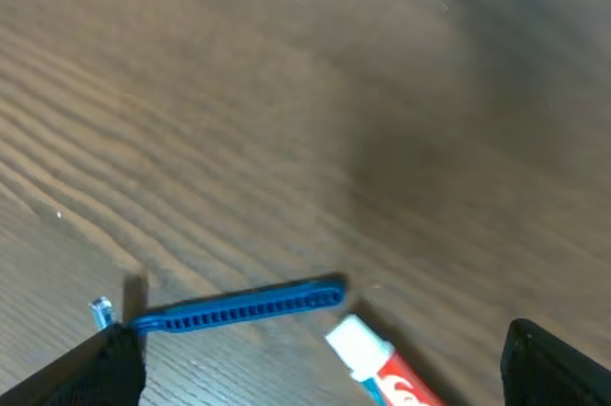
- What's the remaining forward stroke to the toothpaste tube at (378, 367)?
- 3.2 inches.
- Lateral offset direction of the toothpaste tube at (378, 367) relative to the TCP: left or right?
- Right.
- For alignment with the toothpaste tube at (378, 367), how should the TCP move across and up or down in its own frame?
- Right: 1.2 inches, then down: 3.8 inches.
